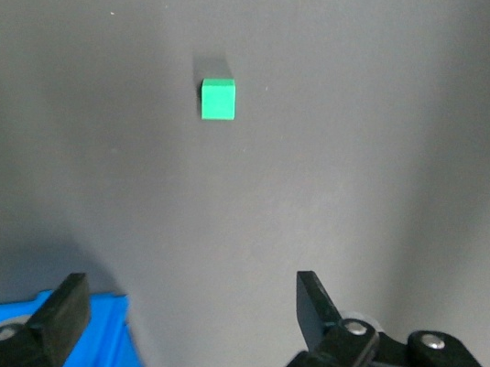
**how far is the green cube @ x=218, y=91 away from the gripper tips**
About 0.260 m.

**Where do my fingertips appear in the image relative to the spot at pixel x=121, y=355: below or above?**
Above.

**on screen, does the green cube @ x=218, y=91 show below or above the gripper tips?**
Above.

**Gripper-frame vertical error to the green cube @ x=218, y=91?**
0.119 m up.

